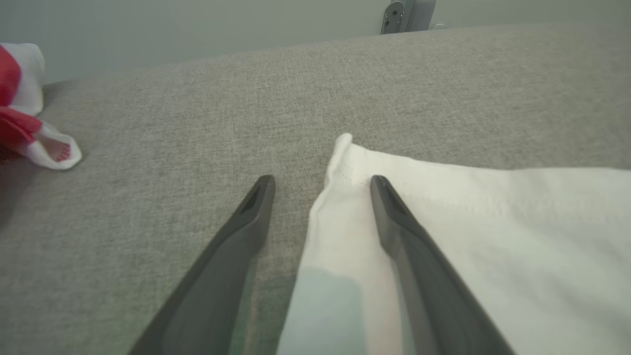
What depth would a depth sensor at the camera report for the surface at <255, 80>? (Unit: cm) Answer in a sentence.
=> It's roughly 16.0 centimetres from the lens.
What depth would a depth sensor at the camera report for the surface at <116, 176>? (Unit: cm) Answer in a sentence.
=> It's roughly 12.6 centimetres from the lens.
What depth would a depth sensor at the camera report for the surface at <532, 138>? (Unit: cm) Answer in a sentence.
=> It's roughly 13.7 centimetres from the lens.
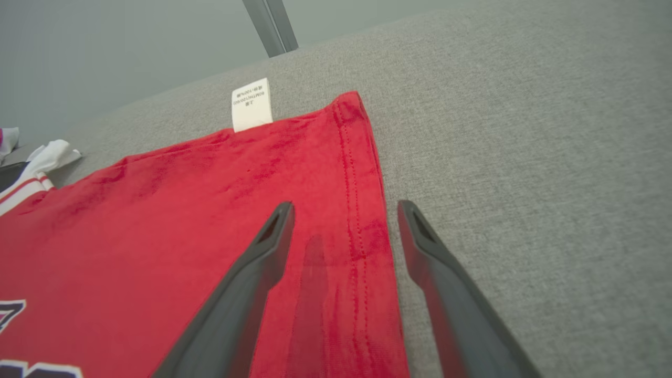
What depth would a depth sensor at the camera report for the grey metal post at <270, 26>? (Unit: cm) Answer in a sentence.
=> It's roughly 49.2 centimetres from the lens.
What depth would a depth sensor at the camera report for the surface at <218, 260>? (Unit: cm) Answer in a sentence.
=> It's roughly 13.2 centimetres from the lens.
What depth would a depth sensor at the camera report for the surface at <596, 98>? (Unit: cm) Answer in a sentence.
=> It's roughly 14.0 centimetres from the lens.
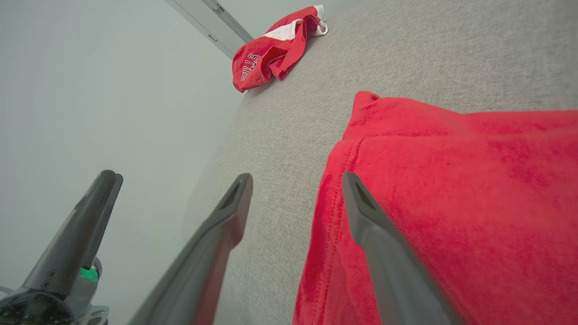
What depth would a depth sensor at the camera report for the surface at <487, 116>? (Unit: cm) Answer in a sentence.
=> It's roughly 12.6 centimetres from the lens.
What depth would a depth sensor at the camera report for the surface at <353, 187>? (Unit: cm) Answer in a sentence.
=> It's roughly 9.6 centimetres from the lens.
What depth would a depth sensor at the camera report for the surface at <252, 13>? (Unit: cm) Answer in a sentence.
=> It's roughly 77.8 centimetres from the lens.
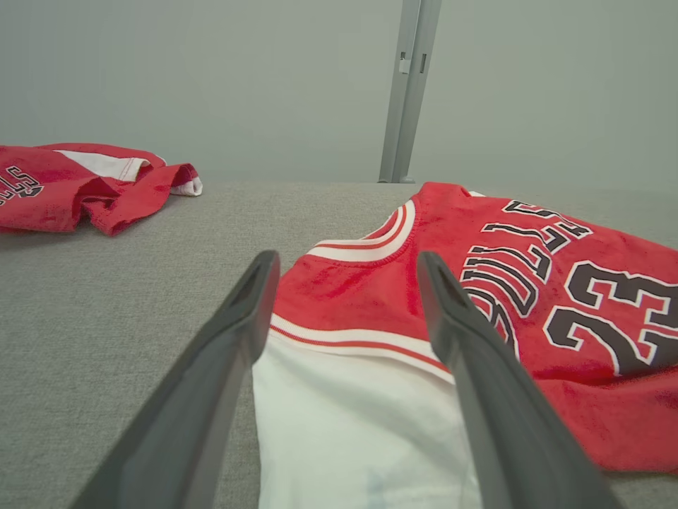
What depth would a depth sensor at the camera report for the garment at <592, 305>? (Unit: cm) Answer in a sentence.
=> It's roughly 23.7 centimetres from the lens.
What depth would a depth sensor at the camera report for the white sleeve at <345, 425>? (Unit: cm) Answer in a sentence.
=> It's roughly 17.2 centimetres from the lens.
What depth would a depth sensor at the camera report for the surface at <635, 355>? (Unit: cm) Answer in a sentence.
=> It's roughly 20.0 centimetres from the lens.
